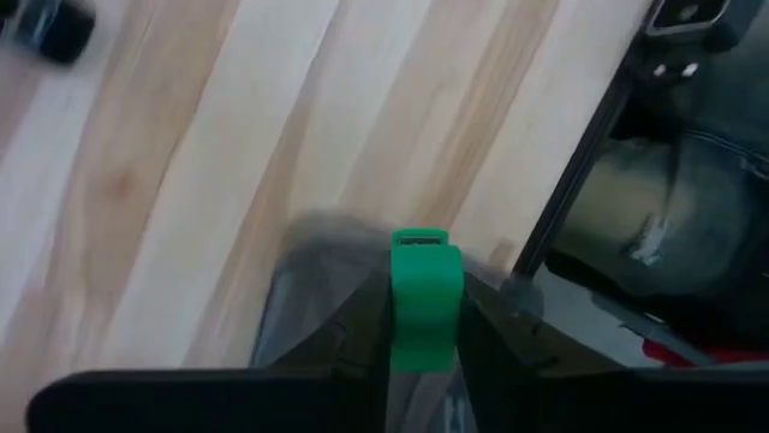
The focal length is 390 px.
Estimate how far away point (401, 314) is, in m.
0.092
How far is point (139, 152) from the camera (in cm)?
23.7
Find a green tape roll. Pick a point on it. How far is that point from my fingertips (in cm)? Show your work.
Where the fingertips would meet: pixel (423, 288), depth ≈ 11.0 cm
Green tape roll: pixel (425, 260), depth ≈ 9.4 cm
Forward = object depth − fingertip depth = 9.4 − 11.0 = -1.6 cm
Right of the fingertips ≈ -0.1 cm
Down from the fingertips ≈ -0.9 cm
Total distance = √(forward² + right² + down²) = √((-1.6)² + (-0.1)² + (-0.9)²) = 1.8 cm
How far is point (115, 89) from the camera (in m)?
0.226
